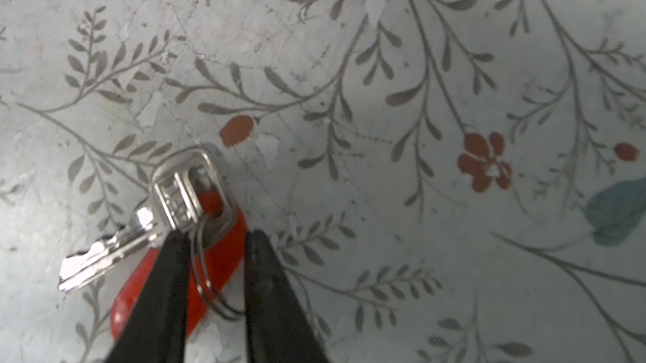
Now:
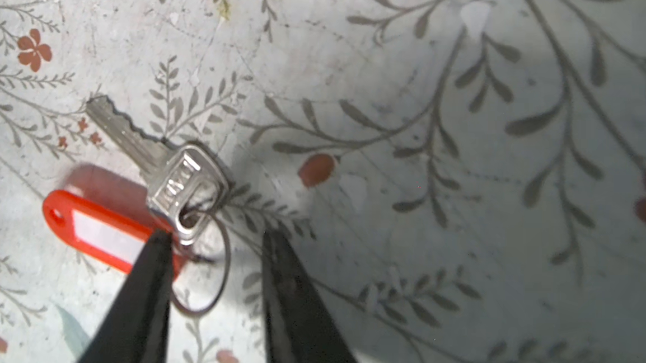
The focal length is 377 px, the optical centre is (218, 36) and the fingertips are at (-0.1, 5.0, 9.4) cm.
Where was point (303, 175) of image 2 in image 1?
[224, 135]
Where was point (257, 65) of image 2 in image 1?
[191, 26]
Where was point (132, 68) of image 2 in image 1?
[50, 14]
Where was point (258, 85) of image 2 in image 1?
[190, 46]
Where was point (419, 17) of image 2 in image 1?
[335, 2]
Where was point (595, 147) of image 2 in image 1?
[439, 116]
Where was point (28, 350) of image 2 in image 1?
out of view
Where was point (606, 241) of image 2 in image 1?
[439, 186]
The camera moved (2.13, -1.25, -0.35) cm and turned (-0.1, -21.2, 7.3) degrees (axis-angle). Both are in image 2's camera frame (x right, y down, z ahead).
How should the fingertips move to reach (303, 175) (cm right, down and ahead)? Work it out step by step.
Same point in image 1: (224, 135)
Lens distortion: small
Corrected for the turn = (224, 135) rotated by (0.1, 21.2, -7.3) degrees = (385, 132)
Parallax in x = 385 − 303 = 82 px
Pixels from centre = 385 − 218 = 167 px
Depth = (focal length × move right − pixels from centre × move ahead) / parallax = (377 × 2.13 − 167 × (-0.35)) / 82 = (803.01 − (-58.45)) / 82 = 861.46 / 82 = 10.5 cm
Right of the camera ≈ 2.4 cm
Down from the camera ≈ 3.6 cm
Offset = (right, down, depth) − fingertips = (2.4, 3.6, 10.5) − (-0.1, 5.0, 9.4) = (2.5, -1.4, 1.1) cm
Would the fingertips close on that exact spot? no
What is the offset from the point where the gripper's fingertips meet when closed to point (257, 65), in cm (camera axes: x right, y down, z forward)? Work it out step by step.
Same point in image 1: (191, 26)
Lens distortion: small
Corrected for the turn = (191, 26) rotated by (0.1, 21.2, -7.3) degrees = (332, 19)
Parallax in x = 332 − 257 = 75 px
Pixels from centre = 332 − 218 = 114 px
Depth = (focal length × move right − pixels from centre × move ahead) / parallax = (377 × 2.13 − 114 × (-0.35)) / 75 = (803.01 − (-39.9)) / 75 = 842.91 / 75 = 11.2 cm
Right of the camera = (x − centre x) × depth / focal length = (257 − 218) × 11.2 / 377 = 1.2 cm
Down from the camera = (y − centre y) × depth / focal length = (65 − 36) × 11.2 / 377 = 0.9 cm
Offset = (right, down, depth) − fingertips = (1.2, 0.9, 11.2) − (-0.1, 5.0, 9.4) = (1.3, -4.1, 1.8) cm
Would the fingertips close on that exact spot? no
